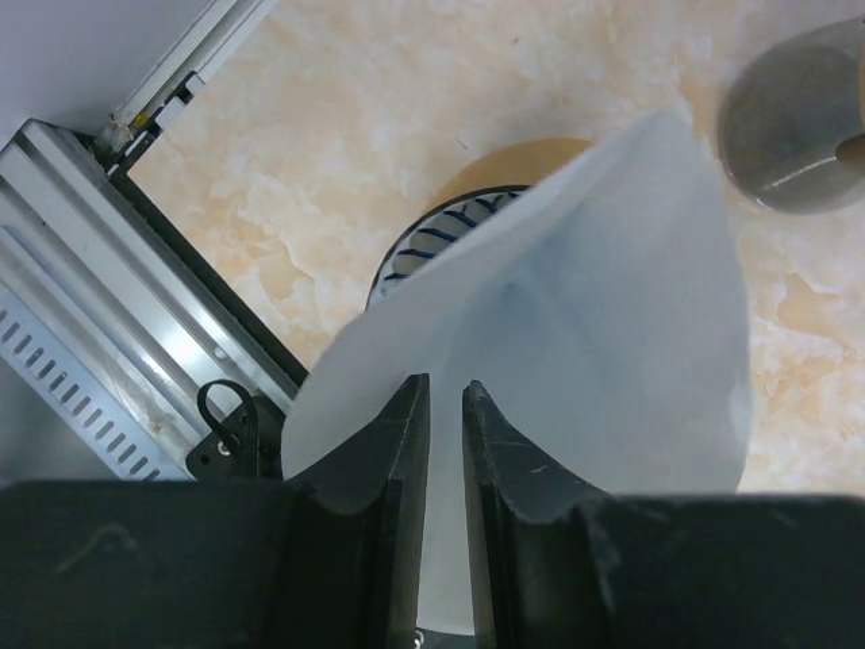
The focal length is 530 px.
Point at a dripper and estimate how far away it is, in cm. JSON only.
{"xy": [791, 129], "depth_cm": 27.7}
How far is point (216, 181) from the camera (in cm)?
31.3
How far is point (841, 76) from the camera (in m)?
0.271
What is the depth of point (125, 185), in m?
0.333
